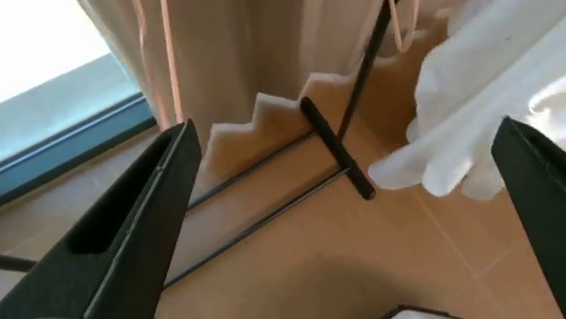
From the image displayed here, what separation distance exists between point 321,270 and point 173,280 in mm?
421

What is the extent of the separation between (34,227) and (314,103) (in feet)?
3.008

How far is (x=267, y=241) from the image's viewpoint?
121.5cm

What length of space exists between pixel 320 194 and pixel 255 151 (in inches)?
9.97

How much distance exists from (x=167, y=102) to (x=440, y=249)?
2.942ft

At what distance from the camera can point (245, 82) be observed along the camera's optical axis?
3.554 ft

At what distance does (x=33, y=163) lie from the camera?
123.8 cm

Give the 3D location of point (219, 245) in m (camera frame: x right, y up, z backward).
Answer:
(-0.184, -0.254, -1.206)

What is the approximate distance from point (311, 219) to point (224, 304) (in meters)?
0.348

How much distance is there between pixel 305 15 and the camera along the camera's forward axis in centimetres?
89.4

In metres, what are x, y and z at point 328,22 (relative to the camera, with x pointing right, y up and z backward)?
(0.125, 0.373, -1.072)

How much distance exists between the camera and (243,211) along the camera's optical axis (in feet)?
4.089

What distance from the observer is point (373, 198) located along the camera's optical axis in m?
1.258

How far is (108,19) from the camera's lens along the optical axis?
25.38 inches

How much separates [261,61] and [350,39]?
29.4 centimetres

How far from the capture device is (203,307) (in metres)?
1.149

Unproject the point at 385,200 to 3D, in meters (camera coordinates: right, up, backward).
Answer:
(0.326, -0.131, -1.258)

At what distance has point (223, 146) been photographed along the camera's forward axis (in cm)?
132.2
